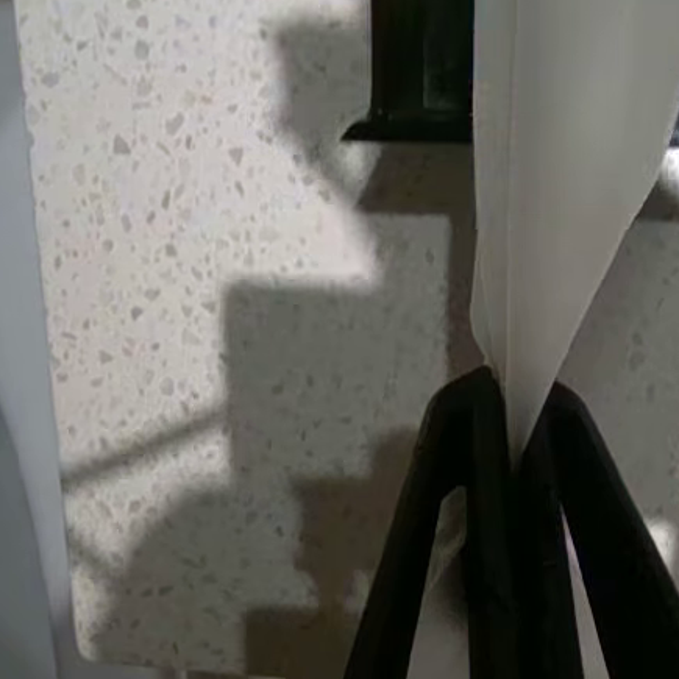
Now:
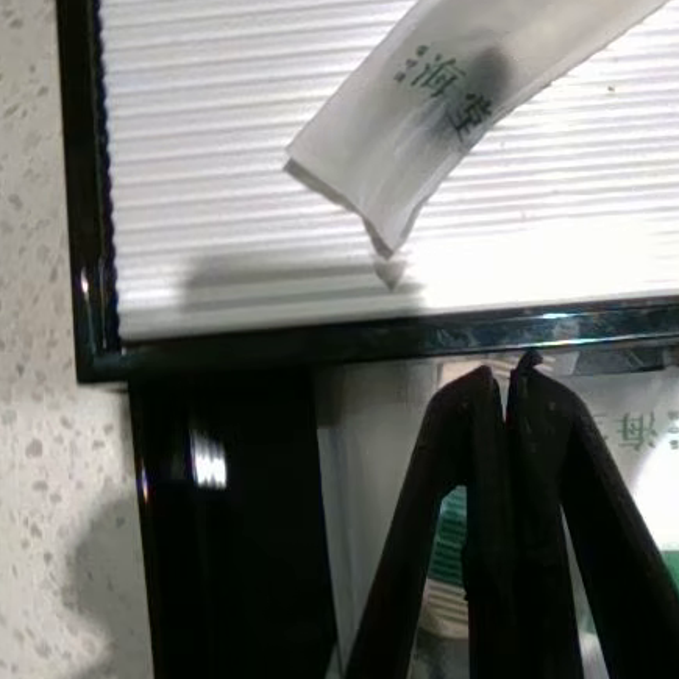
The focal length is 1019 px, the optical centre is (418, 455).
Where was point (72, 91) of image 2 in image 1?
out of view
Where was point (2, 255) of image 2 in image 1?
out of view
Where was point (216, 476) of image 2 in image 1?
out of view
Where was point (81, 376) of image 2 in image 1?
out of view
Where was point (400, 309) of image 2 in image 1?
out of view
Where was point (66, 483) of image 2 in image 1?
out of view
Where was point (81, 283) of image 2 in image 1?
out of view
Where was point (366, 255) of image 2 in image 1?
out of view
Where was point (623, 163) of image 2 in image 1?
out of view
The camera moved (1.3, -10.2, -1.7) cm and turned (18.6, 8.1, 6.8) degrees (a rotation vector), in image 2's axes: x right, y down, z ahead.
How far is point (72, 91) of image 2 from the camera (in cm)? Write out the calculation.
In image 1: out of view, so can't triangulate
Estimated depth ≈ 21.9 cm
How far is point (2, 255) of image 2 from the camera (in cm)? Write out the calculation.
In image 1: out of view, so can't triangulate
Estimated depth ≈ 28.6 cm
